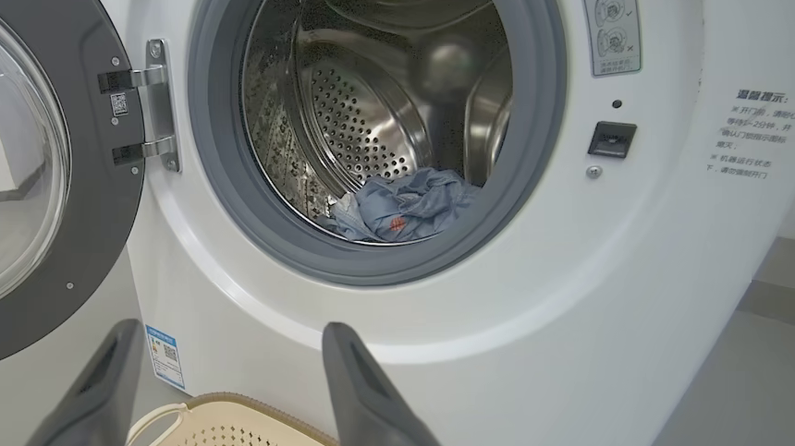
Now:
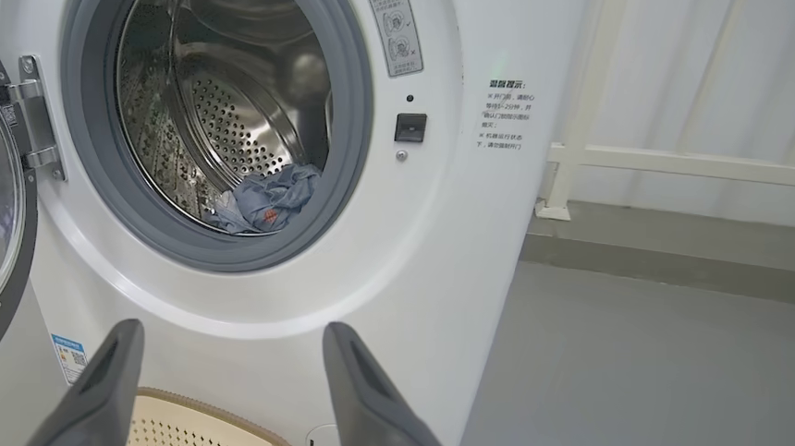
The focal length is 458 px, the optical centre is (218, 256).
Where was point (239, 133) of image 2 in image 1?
[358, 129]
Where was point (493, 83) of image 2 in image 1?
[742, 94]
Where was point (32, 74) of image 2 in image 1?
[159, 59]
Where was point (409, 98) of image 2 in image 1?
[616, 103]
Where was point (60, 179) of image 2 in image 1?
[174, 171]
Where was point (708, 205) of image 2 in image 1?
out of view
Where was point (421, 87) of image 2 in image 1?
[635, 91]
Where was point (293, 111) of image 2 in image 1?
[425, 107]
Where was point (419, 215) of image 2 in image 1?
[605, 245]
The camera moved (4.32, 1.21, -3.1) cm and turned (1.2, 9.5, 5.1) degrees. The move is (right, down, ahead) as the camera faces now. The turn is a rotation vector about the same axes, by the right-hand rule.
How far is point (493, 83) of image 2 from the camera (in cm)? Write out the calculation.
Match in image 1: (742, 94)
Lens distortion: too large to triangulate
Estimated depth ~ 29.8 cm
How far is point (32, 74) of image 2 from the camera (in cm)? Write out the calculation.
Match in image 1: (159, 59)
Lens distortion: small
Without the rotation = (159, 59) rotated by (-1.2, -9.5, -5.1) degrees = (63, 72)
Shift in x = 63 - 32 = 31 px
Pixels from centre = 63 - 218 = -155 px
Depth = (focal length * move right - pixels from centre * move ahead) / shift = (458 * 4.32 - (-155) * (-3.1)) / 31 = (1978.56 - 480.5) / 31 = 1498.06 / 31 = 48.3 cm
